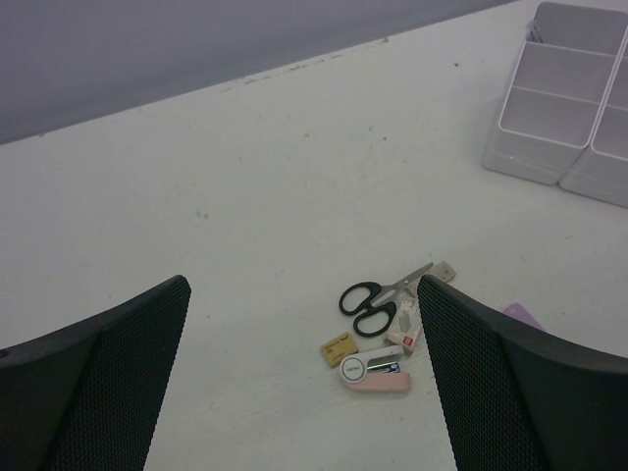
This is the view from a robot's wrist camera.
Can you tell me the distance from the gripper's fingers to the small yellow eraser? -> 248 millimetres
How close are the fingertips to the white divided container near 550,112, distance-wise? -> 432 millimetres
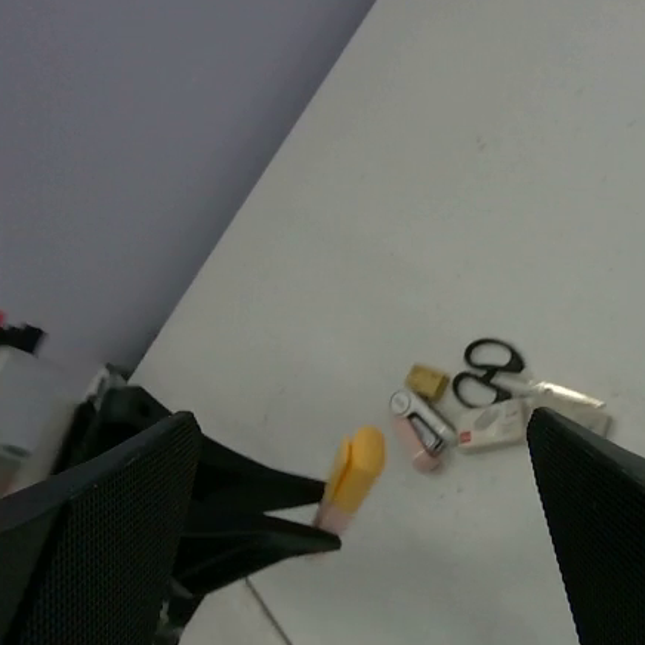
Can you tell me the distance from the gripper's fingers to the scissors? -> 327 millimetres
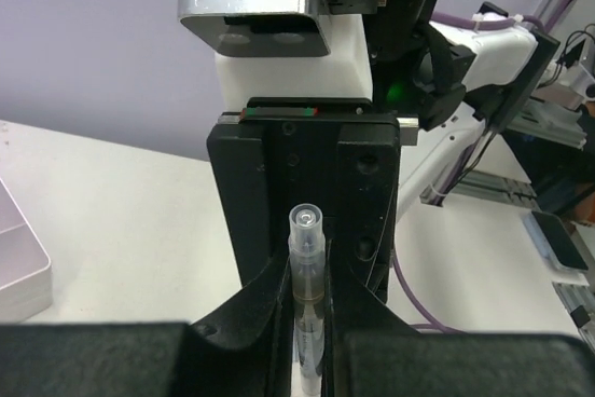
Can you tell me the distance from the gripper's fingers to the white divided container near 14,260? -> 436 millimetres
